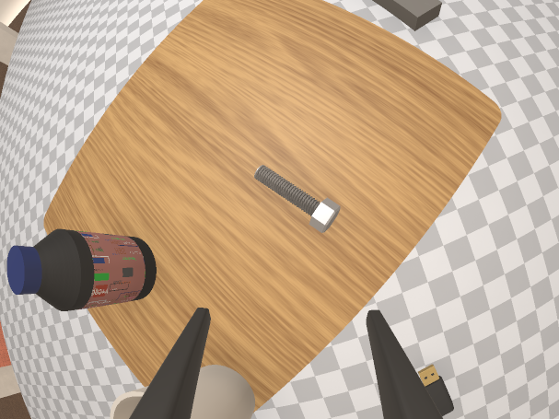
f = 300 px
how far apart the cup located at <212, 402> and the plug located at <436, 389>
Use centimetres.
14.8

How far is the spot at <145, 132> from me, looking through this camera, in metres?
0.257

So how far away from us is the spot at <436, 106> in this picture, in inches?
7.6

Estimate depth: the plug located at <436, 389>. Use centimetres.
15.7

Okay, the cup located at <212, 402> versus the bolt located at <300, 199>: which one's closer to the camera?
cup

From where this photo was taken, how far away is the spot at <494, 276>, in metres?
0.166

